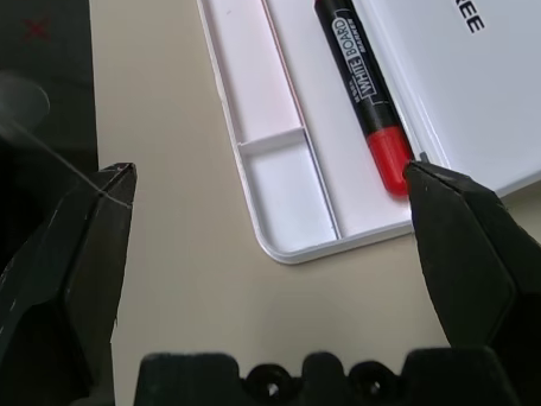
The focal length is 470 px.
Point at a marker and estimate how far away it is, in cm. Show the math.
Location: (361, 99)
Opposite edges: (351, 99), (380, 88)
Apparent size = √((380 − 351)² + (99 − 88)²) = 31 px
Actual size ≈ 1.5 cm
Depth = focal length × actual size / apparent size = 470 × 1.5 / 31 = 22.7 cm
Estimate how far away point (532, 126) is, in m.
0.182
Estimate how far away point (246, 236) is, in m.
0.240
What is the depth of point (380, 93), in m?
0.236
